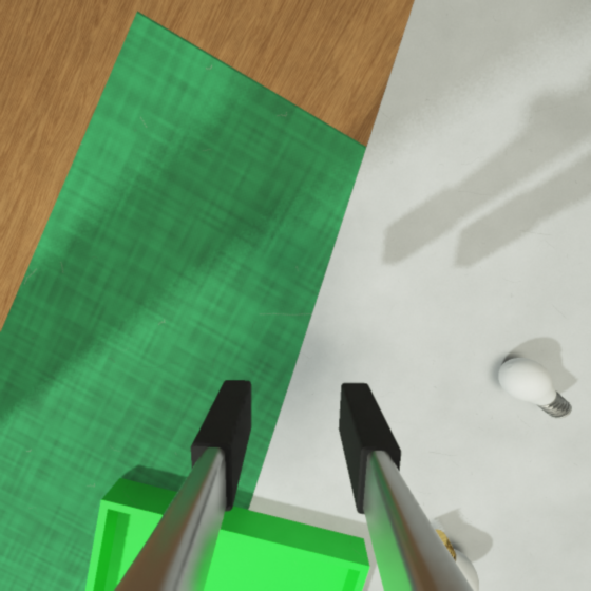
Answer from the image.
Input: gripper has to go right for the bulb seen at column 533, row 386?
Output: yes
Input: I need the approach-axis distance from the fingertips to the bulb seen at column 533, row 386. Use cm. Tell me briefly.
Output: Close to 6 centimetres.
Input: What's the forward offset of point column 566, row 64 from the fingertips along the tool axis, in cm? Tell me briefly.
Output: 9 centimetres more.
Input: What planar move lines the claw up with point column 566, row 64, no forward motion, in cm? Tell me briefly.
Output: Approximately 15 centimetres right and 16 centimetres up.
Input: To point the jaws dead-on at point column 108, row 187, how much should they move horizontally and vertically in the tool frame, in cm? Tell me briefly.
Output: Just 12 centimetres left and 9 centimetres up.
